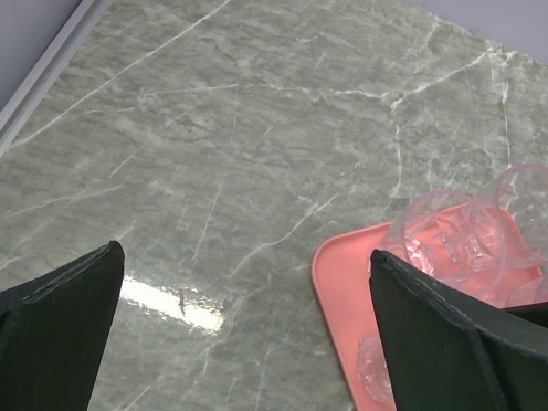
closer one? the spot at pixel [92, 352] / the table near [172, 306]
spot at pixel [92, 352]

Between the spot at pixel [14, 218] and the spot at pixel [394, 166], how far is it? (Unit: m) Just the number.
0.36

